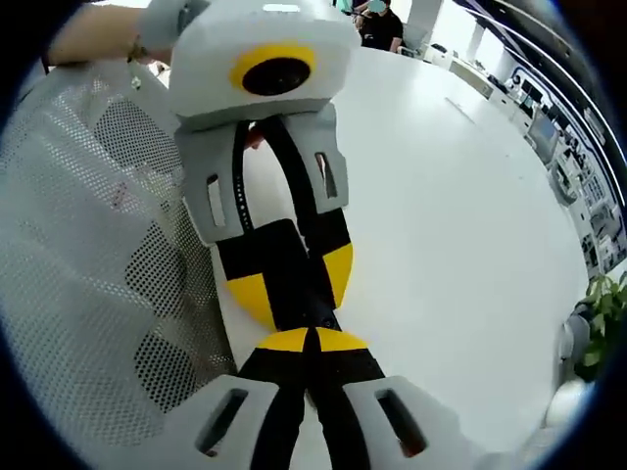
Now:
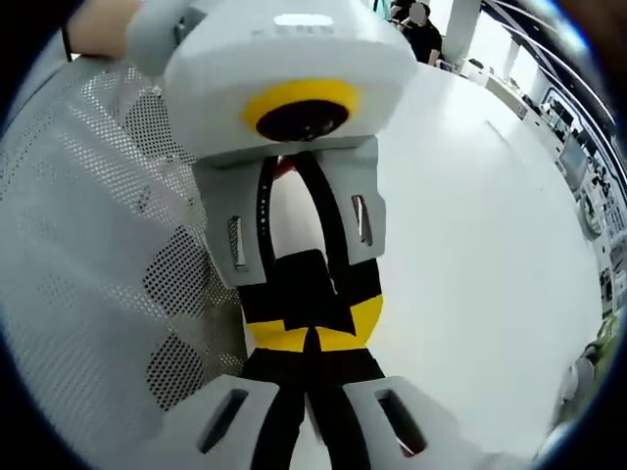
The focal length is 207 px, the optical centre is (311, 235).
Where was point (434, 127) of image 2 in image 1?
[397, 109]
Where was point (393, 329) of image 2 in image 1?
[370, 295]
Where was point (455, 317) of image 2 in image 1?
[431, 281]
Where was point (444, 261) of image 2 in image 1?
[413, 229]
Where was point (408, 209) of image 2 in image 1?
[372, 183]
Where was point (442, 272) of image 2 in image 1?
[412, 239]
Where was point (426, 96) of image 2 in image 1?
[389, 81]
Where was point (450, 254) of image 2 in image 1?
[418, 221]
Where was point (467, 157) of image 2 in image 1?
[431, 134]
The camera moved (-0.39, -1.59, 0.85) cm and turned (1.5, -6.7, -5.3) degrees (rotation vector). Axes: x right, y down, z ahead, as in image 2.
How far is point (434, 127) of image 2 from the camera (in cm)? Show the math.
In image 1: (397, 109)
Lens distortion: too large to triangulate
Depth by eye ≈ 26.8 cm
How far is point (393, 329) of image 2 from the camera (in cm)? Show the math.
In image 1: (370, 295)
Lens distortion: too large to triangulate
Depth by eye ≈ 14.0 cm
